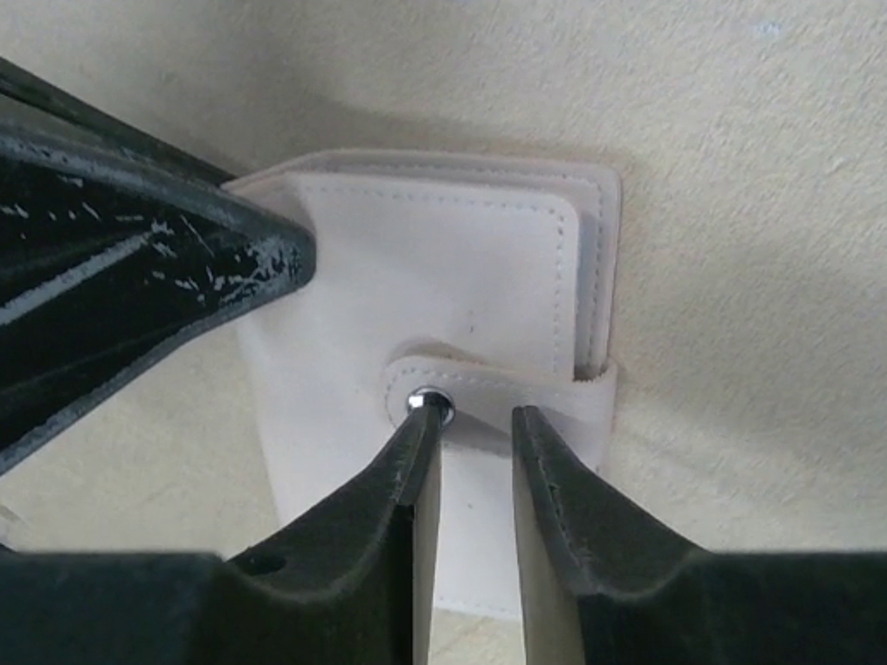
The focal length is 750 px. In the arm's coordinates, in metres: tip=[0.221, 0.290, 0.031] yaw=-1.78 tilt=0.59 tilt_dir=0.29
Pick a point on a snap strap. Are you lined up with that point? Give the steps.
Snap strap: at (514, 384)
Where the gripper would land: (480, 413)
Error right in the picture ≈ 0.007 m
Error up in the picture ≈ 0.008 m
Picture right, in the arm's axes = (cos(yaw), sin(yaw)) = (cos(-1.78), sin(-1.78)) = (-0.208, -0.978)
Picture up, in the arm's axes = (-sin(yaw), cos(yaw)) = (0.978, -0.208)
Move = error right · picture right + error up · picture up = 0.007 · (-0.208, -0.978) + 0.008 · (0.978, -0.208) = (0.006, -0.009) m
Goal = tip + move = (0.221, 0.290) + (0.006, -0.009) = (0.227, 0.281) m
Length of the move = √(0.006² + (-0.009)²) = 0.011 m
Lined up (within 0.02 m)? 0.011 < 0.02, so yes
